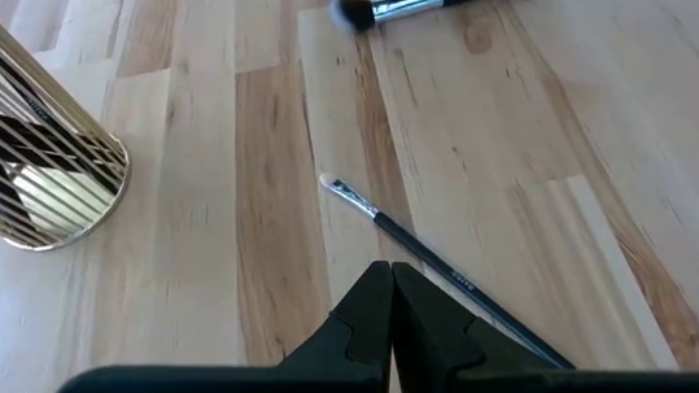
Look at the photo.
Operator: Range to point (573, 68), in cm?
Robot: 23.6
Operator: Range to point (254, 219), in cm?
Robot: 21.4
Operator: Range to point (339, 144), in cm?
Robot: 23.0
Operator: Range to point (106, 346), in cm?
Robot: 19.0
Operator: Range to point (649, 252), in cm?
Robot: 17.8
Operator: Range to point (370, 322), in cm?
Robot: 7.1
